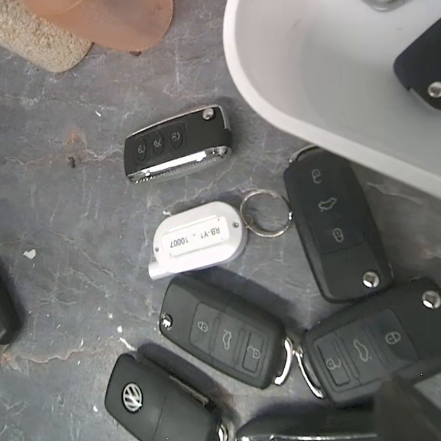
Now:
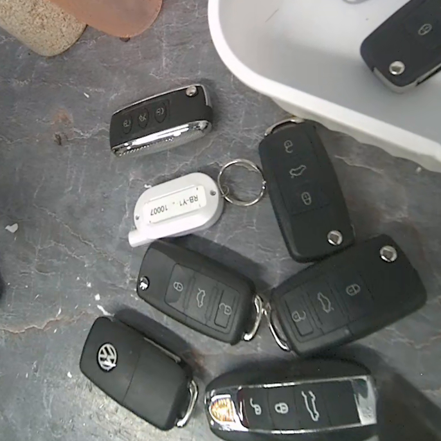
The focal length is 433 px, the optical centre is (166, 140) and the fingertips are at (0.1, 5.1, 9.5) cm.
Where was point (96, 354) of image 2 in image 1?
[121, 394]
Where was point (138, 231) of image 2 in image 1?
[158, 263]
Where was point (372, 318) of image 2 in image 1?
[415, 368]
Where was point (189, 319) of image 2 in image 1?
[215, 361]
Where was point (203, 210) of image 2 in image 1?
[226, 243]
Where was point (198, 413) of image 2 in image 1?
out of view
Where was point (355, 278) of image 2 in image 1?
[395, 325]
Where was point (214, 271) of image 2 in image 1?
[240, 311]
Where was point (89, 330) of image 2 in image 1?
[113, 367]
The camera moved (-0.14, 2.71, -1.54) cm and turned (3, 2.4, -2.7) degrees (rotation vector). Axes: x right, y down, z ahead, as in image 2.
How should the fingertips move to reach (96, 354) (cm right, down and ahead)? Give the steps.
In image 1: (121, 394)
Lens distortion: small
Without the rotation = (121, 394) rotated by (-3, -2.4, 2.7) degrees = (88, 424)
Disparity in y = 424 - 354 = 70 px
Pixels from centre = 424 - 140 = 284 px
Depth = (focal length × move down - pixels from centre × move ahead) / disparity = (433 × 2.71 - 284 × (-1.54)) / 70 = (1173.43 - (-437.36)) / 70 = 1610.79 / 70 = 23.0 cm
Right of the camera ≈ -3.7 cm
Down from the camera ≈ 10.6 cm
Offset = (right, down, depth) - fingertips = (-3.7, 10.6, 23.0) - (0.1, 5.1, 9.5) = (-3.8, 5.5, 13.5) cm
Between the fingers? no
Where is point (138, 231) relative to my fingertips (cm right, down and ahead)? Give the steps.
In image 1: (158, 263)
Lens distortion: small
Without the rotation = (158, 263) rotated by (-3, -2.4, 2.7) degrees = (133, 287)
Disparity in y = 287 - 231 = 56 px
Pixels from centre = 287 - 140 = 147 px
Depth = (focal length × move down - pixels from centre × move ahead) / disparity = (433 × 2.71 - 147 × (-1.54)) / 56 = (1173.43 - (-226.38)) / 56 = 1399.81 / 56 = 25.0 cm
Right of the camera ≈ -1.6 cm
Down from the camera ≈ 4.9 cm
Offset = (right, down, depth) - fingertips = (-1.6, 4.9, 25.0) - (0.1, 5.1, 9.5) = (-1.7, -0.2, 15.5) cm
Between the fingers? no
